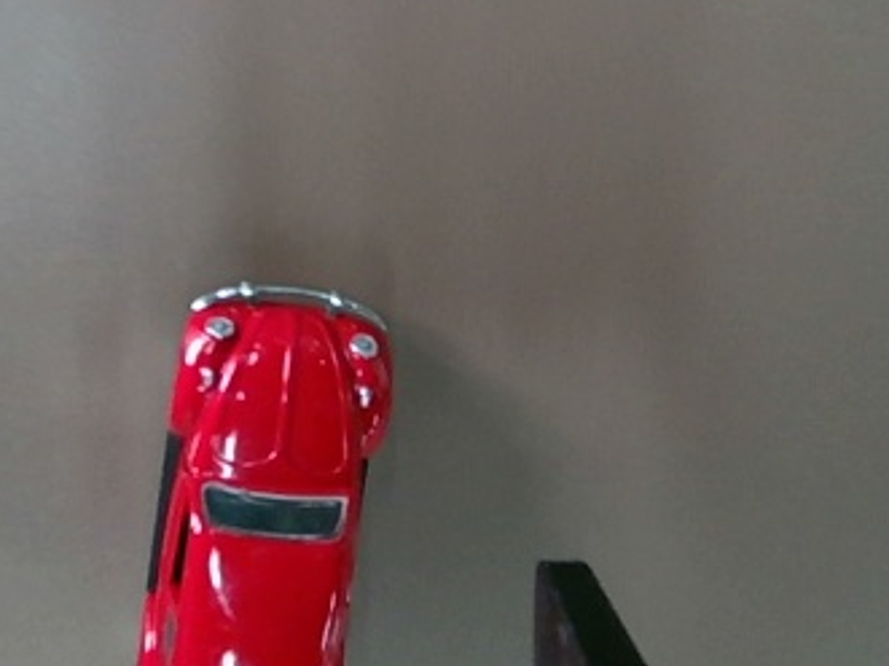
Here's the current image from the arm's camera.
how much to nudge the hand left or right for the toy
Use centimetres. right 0.4cm
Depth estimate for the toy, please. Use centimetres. 20.0cm
